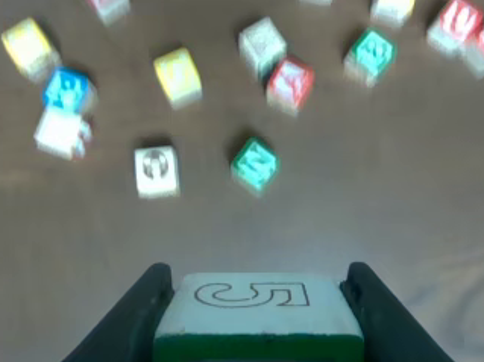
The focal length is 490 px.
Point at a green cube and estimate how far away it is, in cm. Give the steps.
Location: (257, 162)
Endpoints: (241, 184), (268, 149)
Apparent size = sqrt((268 - 241)**2 + (184 - 149)**2) = 44 px
True size ~ 3.5 cm
Depth = focal length * true size / apparent size = 490 * 3.5 / 44 = 39.0 cm
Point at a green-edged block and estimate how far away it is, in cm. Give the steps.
Location: (257, 330)
Endpoints: (157, 332), (360, 332)
Apparent size = 360 - 157 = 203 px
True size ~ 2.9 cm
Depth = focal length * true size / apparent size = 490 * 2.9 / 203 = 7.0 cm
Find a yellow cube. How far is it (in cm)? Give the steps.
Location: (176, 71)
Endpoints: (168, 53), (189, 102)
Apparent size = sqrt((189 - 168)**2 + (102 - 53)**2) = 53 px
True size ~ 4.5 cm
Depth = focal length * true size / apparent size = 490 * 4.5 / 53 = 41.6 cm
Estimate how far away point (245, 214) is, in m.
0.409
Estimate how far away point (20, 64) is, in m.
0.402
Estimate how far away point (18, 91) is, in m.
0.425
